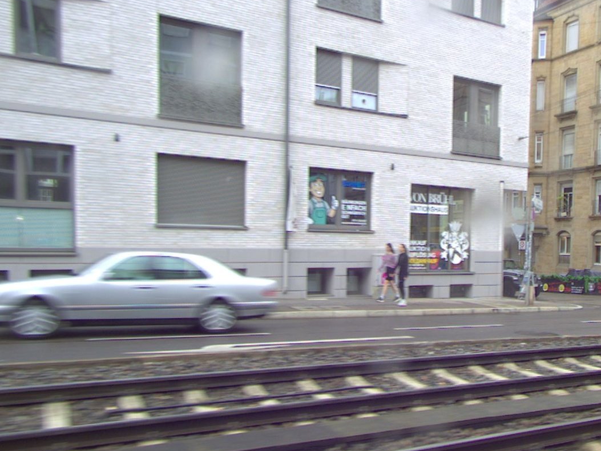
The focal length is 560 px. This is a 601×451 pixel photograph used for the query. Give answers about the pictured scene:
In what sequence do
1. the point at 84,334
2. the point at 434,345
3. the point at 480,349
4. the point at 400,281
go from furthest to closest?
the point at 400,281 → the point at 84,334 → the point at 434,345 → the point at 480,349

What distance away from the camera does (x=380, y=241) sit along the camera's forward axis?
1774 centimetres

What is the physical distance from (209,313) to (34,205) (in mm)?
6444

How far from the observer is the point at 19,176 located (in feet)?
46.7

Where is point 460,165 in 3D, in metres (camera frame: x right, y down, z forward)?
(5.51, -2.01, 18.99)

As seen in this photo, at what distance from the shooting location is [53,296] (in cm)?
944

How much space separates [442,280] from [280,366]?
12.9m

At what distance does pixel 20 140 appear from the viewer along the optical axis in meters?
14.3

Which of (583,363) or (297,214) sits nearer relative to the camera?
(583,363)

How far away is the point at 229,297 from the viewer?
10.4 metres

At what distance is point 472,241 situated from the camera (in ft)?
63.0

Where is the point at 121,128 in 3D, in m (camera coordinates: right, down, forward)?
(-4.35, -2.26, 14.92)

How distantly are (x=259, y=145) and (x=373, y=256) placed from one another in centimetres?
468

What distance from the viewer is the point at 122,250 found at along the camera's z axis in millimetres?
14862

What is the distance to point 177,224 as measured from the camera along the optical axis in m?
15.4

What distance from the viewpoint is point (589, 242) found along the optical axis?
112 feet

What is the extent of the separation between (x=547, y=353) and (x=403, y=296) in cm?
774

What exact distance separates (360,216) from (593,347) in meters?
9.75

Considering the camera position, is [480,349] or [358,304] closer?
[480,349]

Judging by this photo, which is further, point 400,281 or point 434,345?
point 400,281

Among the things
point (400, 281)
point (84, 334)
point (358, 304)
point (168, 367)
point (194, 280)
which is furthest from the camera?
point (400, 281)

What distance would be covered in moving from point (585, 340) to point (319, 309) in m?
6.71

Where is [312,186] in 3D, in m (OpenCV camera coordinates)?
(0.39, -1.12, 17.10)
